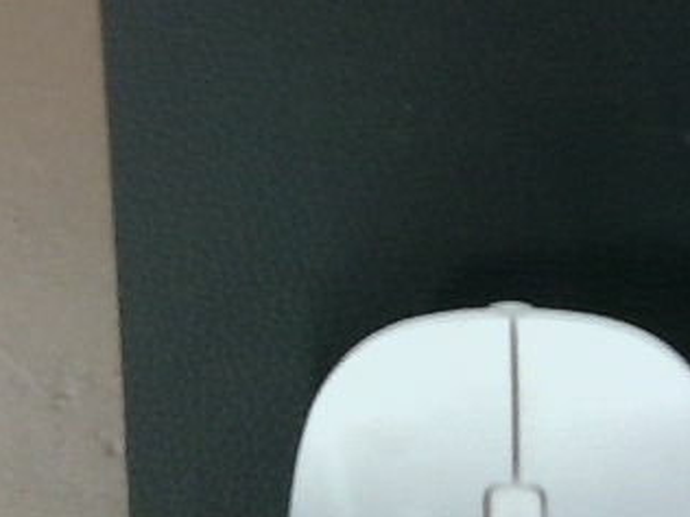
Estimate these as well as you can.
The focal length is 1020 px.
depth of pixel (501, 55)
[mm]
142 mm.
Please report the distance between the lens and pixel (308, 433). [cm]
13.3 cm.
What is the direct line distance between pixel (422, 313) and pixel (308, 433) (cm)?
2.8 cm.
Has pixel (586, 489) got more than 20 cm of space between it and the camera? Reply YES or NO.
NO.
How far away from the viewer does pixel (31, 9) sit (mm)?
147 mm.
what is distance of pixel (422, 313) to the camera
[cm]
15.0 cm.
